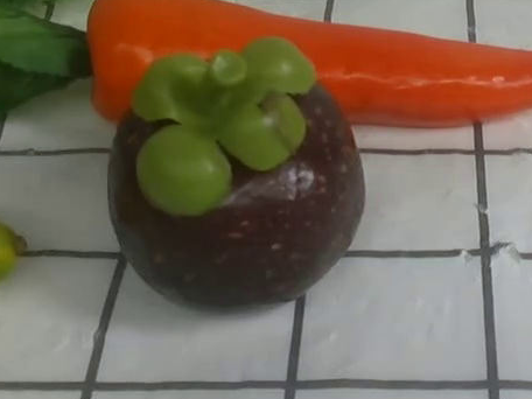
If the mangosteen at <236, 165> and the carrot at <401, 77> were packed in a box in reverse order from how the photo shows them, which side would the mangosteen at <236, 165> be on, left or right?
Answer: right
If the photo were cut along a vertical line running between the carrot at <401, 77> and the mangosteen at <236, 165>, which piece would hold the carrot at <401, 77>, the left or right one?
Answer: right
Treated as a south-up map, would the mangosteen at <236, 165> lie to the south of the carrot at <401, 77>?
Answer: no
